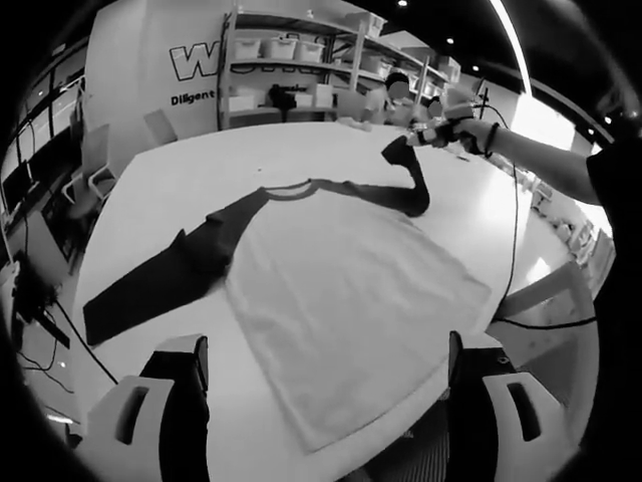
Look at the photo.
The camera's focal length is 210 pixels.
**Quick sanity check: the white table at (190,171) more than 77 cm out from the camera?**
no

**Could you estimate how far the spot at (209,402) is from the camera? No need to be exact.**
approx. 14 cm

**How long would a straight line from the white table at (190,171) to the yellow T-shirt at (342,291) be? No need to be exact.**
approx. 54 cm

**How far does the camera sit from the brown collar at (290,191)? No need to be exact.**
approx. 44 cm

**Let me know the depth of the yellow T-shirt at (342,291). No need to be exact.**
approx. 27 cm

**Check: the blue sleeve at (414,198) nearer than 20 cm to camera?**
no

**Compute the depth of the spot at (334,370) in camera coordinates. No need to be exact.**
approx. 19 cm

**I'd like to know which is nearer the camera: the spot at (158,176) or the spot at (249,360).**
the spot at (249,360)

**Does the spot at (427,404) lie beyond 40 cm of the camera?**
no

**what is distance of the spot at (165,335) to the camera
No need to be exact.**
approx. 18 cm

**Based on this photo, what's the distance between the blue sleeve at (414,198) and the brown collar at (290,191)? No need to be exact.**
approx. 30 cm

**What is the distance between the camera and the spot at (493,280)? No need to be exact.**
approx. 31 cm

